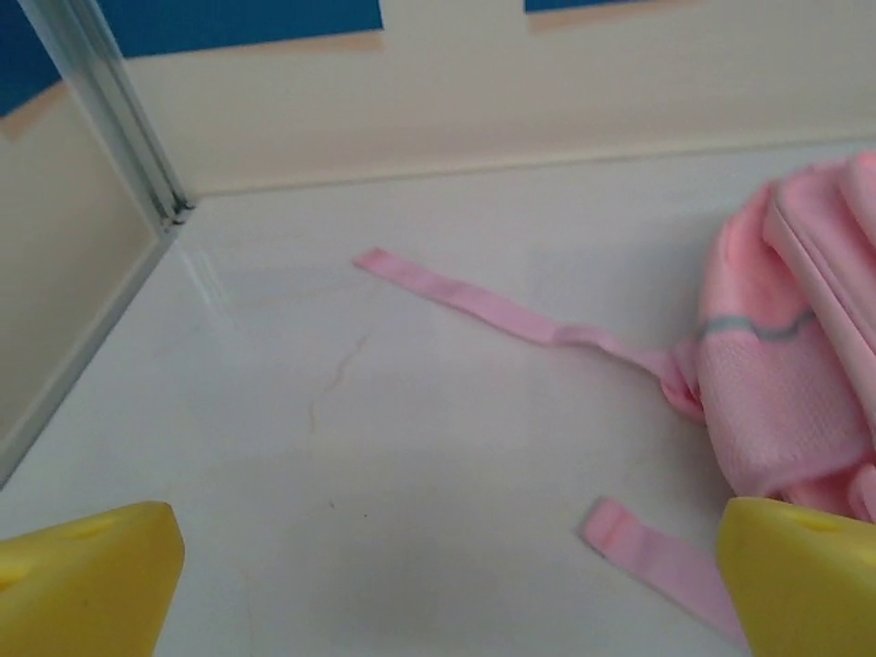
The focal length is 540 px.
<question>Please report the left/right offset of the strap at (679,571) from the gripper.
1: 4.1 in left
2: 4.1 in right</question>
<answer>2</answer>
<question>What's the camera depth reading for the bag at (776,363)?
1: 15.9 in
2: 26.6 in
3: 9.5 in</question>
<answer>3</answer>
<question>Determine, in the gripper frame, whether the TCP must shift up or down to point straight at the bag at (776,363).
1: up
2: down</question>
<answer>2</answer>
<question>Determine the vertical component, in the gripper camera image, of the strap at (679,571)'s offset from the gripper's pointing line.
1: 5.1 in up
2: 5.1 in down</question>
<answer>2</answer>
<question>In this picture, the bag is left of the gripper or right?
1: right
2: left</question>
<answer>1</answer>
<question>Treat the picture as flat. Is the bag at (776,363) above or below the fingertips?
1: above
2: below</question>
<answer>1</answer>
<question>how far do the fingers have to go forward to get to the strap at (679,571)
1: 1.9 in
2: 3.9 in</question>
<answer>2</answer>
